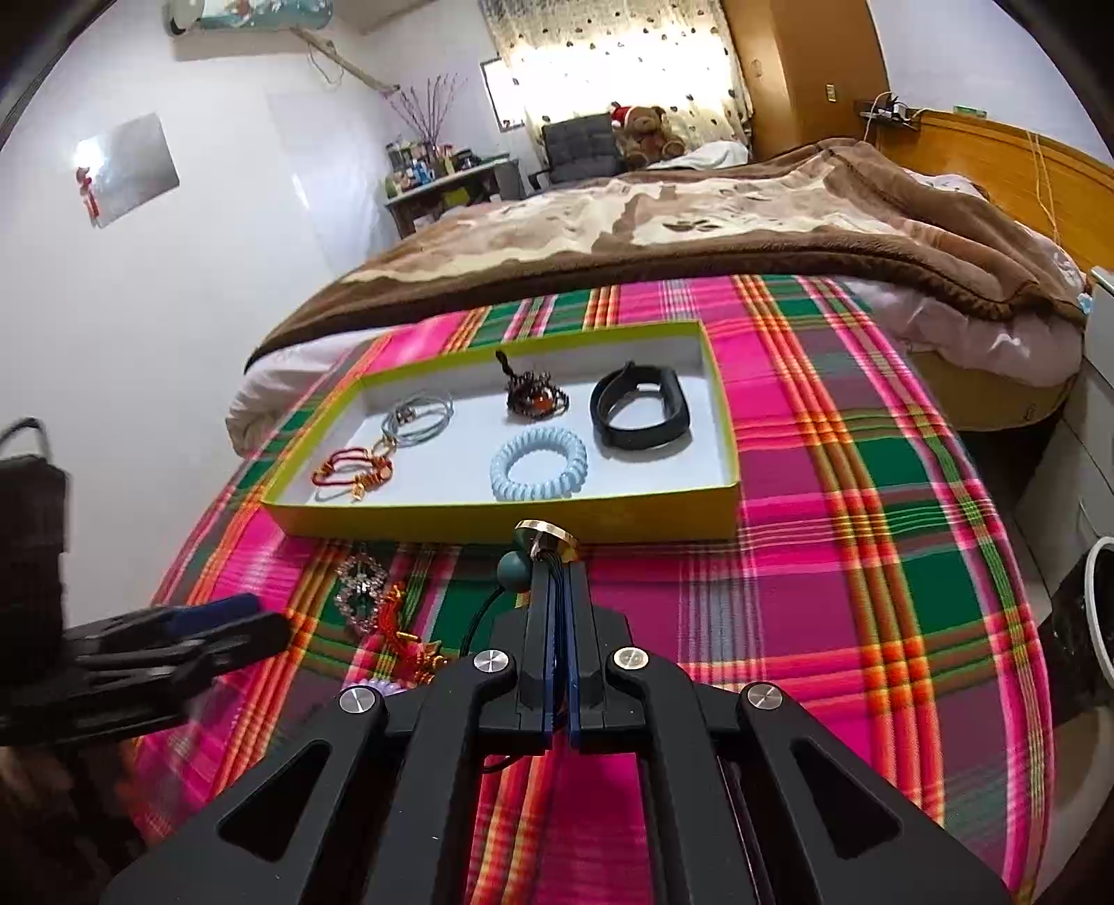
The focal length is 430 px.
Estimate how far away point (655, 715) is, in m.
0.06
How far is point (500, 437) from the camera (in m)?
0.26
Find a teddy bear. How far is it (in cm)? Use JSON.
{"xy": [644, 136], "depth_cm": 181.8}
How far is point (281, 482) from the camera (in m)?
0.25
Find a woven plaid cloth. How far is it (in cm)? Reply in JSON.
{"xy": [868, 585], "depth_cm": 13.5}
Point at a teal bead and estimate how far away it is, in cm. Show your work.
Location: (516, 570)
Edges: (512, 591), (516, 550)
Size in pixels = √((516 − 512)² + (591 − 550)²) = 41 px
Real size ≈ 1.2 cm
Distance = focal length × real size / size in pixels = 430 × 1.2 / 41 = 12.6 cm
